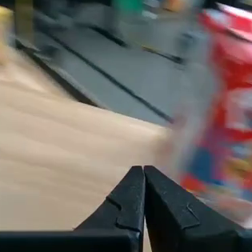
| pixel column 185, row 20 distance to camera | 4.77 meters |
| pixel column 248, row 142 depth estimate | 0.15 meters |
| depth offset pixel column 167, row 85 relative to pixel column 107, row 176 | 2.44 meters |
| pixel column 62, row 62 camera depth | 2.61 meters |
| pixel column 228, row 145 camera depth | 0.16 meters |
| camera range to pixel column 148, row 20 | 4.39 meters |
